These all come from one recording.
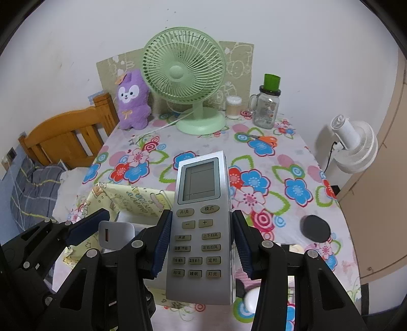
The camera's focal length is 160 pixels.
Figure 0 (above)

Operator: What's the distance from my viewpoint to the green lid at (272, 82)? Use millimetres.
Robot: 383 mm
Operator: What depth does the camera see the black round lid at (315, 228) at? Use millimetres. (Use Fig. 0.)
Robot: 245 mm
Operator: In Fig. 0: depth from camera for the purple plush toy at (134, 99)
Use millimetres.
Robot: 457 mm
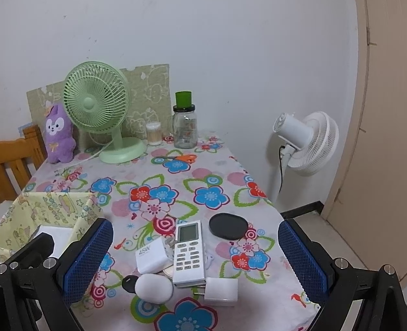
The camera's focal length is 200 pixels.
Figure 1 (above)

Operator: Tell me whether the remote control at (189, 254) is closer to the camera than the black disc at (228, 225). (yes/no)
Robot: yes
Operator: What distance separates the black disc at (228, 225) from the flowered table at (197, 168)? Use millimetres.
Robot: 239 mm
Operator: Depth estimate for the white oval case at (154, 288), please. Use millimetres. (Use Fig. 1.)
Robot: 239 mm
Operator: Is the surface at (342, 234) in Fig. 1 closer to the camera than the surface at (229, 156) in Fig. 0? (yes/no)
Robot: no
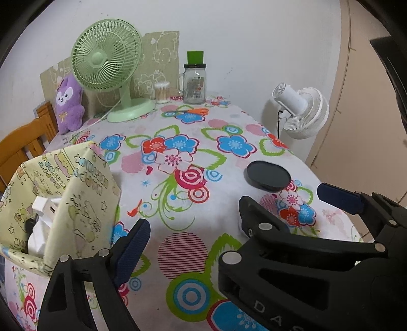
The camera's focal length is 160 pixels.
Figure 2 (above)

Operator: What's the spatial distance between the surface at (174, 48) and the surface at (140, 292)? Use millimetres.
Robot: 681 mm
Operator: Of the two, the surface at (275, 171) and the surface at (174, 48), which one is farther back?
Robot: the surface at (174, 48)
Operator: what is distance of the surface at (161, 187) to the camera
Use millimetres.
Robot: 230 mm
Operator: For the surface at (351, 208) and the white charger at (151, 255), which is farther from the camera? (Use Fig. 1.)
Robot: the surface at (351, 208)
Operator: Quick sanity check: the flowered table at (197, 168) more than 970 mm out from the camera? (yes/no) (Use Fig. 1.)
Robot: no
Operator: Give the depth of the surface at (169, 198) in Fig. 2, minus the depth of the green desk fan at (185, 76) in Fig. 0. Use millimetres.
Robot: -92 mm
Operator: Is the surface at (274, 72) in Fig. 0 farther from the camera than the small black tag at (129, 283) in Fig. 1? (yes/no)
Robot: yes
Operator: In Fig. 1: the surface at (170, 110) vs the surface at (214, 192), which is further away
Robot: the surface at (170, 110)
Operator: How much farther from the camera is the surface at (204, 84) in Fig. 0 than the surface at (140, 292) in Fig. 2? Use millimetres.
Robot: 205 mm
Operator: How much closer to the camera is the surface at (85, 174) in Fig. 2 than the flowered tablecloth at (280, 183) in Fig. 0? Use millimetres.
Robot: 219 mm
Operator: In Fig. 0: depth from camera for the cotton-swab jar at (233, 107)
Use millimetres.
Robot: 510 mm
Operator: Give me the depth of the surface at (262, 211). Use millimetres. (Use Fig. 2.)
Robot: 88 mm
